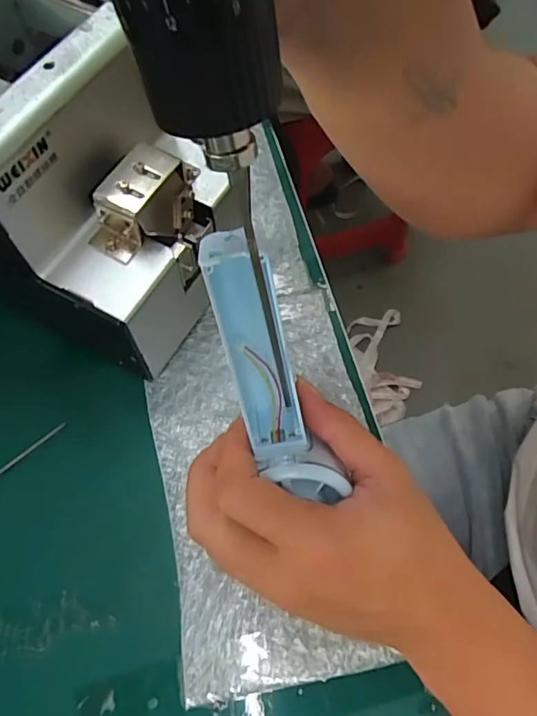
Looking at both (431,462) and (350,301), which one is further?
(350,301)

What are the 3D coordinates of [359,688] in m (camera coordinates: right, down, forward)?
(0.045, 0.162, 0.249)

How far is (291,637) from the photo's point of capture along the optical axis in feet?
0.85

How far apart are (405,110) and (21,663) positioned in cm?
30.5

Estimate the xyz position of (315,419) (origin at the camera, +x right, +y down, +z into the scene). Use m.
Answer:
(0.022, 0.029, 0.238)

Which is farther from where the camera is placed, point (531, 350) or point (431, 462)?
point (531, 350)

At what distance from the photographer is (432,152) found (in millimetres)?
199

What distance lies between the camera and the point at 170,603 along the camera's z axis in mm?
272

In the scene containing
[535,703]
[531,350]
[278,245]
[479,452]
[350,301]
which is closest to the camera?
[535,703]

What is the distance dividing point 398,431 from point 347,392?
0.680ft

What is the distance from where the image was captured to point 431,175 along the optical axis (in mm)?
215

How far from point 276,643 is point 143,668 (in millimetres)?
67

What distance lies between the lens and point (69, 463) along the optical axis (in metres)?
0.30

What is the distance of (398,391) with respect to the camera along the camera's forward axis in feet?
3.57

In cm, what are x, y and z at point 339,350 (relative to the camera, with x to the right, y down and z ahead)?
(4.5, -0.5, 32.7)

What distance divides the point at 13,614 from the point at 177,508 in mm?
99

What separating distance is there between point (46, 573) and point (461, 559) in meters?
0.21

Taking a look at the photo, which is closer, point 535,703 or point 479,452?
point 535,703

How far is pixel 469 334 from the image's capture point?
117.9 cm

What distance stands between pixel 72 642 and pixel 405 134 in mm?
281

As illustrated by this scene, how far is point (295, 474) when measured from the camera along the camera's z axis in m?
0.22

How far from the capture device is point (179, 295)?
0.976 ft

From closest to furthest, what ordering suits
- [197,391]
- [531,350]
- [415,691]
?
[415,691]
[197,391]
[531,350]
